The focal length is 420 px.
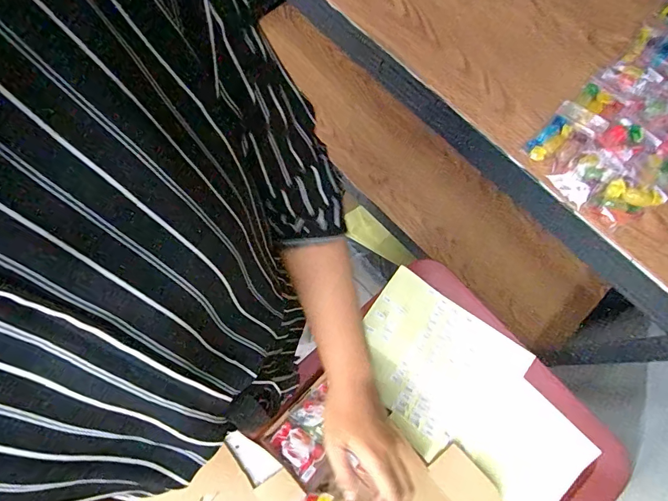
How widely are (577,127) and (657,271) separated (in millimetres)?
160

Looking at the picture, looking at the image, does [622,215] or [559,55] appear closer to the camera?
[622,215]

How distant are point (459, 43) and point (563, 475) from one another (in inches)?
21.27

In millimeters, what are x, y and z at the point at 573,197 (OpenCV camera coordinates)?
(233, -51, 403)

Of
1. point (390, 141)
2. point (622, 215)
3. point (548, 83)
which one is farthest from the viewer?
point (390, 141)

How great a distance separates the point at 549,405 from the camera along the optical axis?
53.5cm

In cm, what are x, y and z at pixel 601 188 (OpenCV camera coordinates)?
(25.7, -5.9, 39.8)

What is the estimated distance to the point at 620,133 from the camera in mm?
415

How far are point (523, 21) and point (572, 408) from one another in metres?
0.484

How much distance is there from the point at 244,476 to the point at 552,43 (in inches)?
24.41

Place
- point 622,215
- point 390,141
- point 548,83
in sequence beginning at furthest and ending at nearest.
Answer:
1. point 390,141
2. point 548,83
3. point 622,215

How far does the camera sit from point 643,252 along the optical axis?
39.7 centimetres

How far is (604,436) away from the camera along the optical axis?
52.8 cm

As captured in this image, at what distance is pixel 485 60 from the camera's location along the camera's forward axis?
471 millimetres

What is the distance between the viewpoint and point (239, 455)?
1.635ft

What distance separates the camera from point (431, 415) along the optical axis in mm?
527

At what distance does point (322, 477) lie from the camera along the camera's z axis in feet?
1.546

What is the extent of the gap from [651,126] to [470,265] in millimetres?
408

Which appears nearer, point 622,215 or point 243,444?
point 622,215

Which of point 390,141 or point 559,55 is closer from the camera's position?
point 559,55

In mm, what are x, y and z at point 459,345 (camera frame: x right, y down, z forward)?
(168, 127, 556)

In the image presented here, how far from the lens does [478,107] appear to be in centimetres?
45.0

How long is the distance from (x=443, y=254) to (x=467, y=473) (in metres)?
0.408
